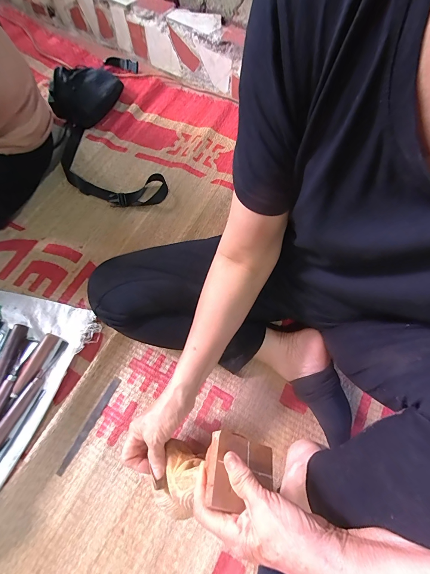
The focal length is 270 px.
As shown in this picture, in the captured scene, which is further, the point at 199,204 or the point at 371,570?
the point at 199,204

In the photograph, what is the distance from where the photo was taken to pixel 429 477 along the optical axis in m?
0.178

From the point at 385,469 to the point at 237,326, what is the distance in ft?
0.732

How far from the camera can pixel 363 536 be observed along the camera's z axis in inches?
9.44

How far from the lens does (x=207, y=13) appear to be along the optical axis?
0.714m

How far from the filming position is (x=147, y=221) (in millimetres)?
622

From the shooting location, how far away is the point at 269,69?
0.596 feet

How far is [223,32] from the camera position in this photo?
69.0cm

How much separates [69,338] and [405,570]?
0.520 meters

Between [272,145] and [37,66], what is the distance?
34.96 inches

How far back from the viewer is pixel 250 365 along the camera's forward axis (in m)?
0.509

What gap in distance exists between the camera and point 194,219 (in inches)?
24.96

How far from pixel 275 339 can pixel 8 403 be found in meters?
0.463

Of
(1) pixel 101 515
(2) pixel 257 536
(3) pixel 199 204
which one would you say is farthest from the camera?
(3) pixel 199 204

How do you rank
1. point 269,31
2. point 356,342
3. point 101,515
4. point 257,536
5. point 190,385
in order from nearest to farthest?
point 269,31 < point 257,536 < point 356,342 < point 190,385 < point 101,515

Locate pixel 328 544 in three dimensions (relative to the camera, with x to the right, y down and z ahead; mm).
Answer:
(94, 213, 226)

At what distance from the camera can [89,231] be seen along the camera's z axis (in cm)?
60.3

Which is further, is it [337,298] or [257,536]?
[337,298]

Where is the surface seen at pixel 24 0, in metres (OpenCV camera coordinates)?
(-0.565, -0.848, 0.808)

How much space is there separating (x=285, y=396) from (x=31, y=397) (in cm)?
43.8

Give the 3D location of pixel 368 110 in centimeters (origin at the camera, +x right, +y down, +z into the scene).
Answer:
(9.4, -10.8, 16.7)

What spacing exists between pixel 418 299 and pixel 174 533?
1.531 feet

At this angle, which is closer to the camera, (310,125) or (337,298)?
(310,125)
